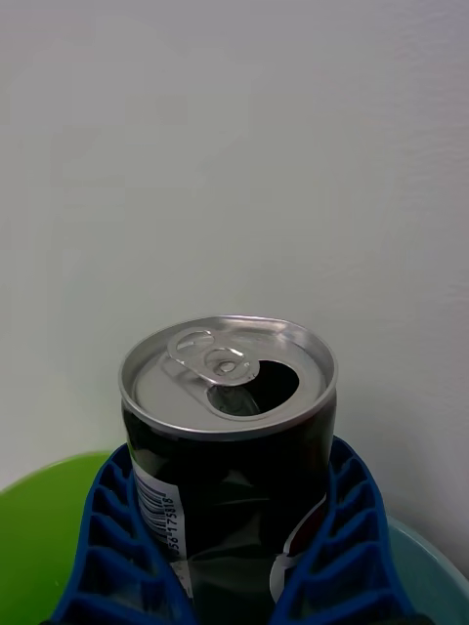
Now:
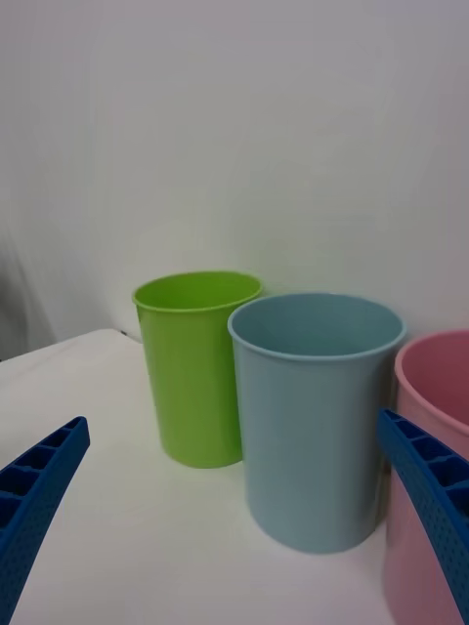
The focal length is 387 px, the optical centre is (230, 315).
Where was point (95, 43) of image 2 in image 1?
out of view
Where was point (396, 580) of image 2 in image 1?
out of view
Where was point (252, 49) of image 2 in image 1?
[0, 87]
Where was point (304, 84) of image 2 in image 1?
[114, 136]
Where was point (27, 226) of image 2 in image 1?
out of view
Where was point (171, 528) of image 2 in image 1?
out of view
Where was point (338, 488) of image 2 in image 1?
out of view
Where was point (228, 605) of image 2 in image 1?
out of view
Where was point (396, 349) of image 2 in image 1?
out of view
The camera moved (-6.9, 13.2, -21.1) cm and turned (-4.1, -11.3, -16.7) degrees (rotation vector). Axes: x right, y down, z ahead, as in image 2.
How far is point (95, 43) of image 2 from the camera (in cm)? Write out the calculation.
Same point in image 1: out of view, so can't triangulate
Estimated depth ≈ 64.8 cm
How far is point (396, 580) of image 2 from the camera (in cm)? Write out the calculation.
Same point in image 1: out of view, so can't triangulate
Estimated depth ≈ 30.8 cm
